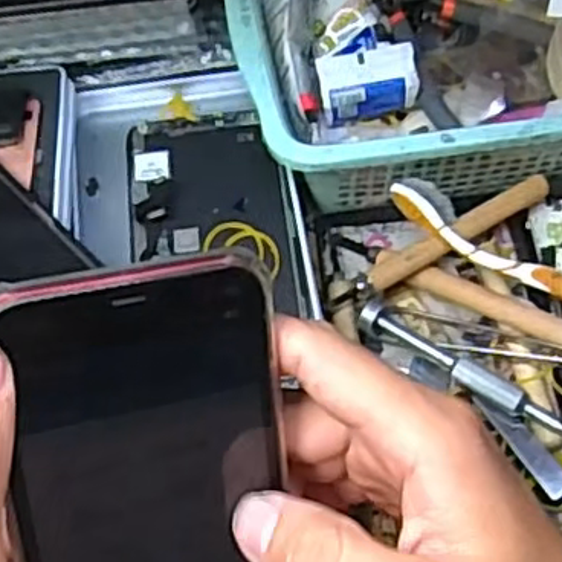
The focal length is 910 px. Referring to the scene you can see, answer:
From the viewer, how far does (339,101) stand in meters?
0.427

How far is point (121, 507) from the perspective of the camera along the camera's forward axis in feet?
0.842

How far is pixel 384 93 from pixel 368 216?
60 millimetres

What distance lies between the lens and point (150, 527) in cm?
26.1

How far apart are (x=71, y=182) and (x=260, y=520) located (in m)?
0.206

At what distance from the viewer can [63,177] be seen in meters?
0.400

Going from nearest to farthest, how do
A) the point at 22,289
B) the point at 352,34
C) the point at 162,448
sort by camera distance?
1. the point at 22,289
2. the point at 162,448
3. the point at 352,34

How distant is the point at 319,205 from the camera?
440 millimetres

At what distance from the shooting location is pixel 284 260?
0.403m

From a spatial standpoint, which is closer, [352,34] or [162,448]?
[162,448]

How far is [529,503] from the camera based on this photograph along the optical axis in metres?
0.253

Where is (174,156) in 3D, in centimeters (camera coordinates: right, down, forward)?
(-5.0, -5.9, 43.6)

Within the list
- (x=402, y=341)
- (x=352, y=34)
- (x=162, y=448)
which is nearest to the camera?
(x=162, y=448)

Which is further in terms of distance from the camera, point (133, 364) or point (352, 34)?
point (352, 34)

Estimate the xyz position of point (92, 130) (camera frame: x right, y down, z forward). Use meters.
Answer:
(-0.091, -0.073, 0.448)

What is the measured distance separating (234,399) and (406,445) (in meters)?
0.050

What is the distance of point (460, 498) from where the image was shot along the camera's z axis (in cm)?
24.0

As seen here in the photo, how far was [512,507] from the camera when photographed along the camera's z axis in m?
0.245

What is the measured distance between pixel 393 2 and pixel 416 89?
0.057 meters

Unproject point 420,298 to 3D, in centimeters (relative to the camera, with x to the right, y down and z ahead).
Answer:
(6.6, 0.8, 42.2)

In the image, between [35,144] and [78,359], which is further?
[35,144]

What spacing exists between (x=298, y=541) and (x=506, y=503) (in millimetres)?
58

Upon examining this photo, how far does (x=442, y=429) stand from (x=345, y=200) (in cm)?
20.8
